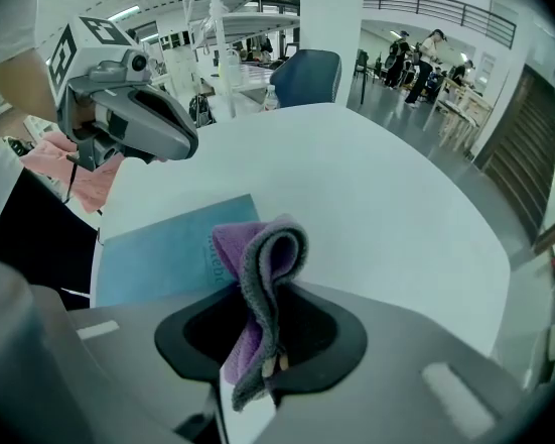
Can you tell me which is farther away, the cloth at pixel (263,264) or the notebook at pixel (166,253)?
the notebook
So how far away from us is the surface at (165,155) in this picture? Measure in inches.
4 in
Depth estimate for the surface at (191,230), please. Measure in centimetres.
15 cm
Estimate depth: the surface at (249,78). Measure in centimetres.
79 cm
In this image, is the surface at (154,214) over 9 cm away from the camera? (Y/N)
Y
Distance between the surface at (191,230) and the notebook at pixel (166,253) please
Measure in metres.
0.04 m
